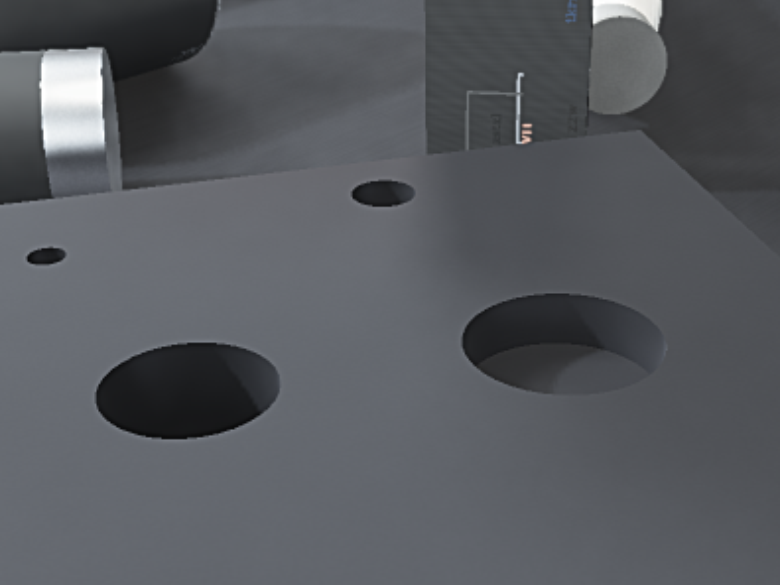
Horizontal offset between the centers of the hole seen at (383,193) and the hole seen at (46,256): 2.9 in
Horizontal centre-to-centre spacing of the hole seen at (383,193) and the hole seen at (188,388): 3.4 in
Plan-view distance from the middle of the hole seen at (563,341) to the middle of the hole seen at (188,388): 2.6 in
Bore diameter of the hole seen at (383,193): 0.6 in
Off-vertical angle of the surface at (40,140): 19 deg
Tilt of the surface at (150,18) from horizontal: 77 deg
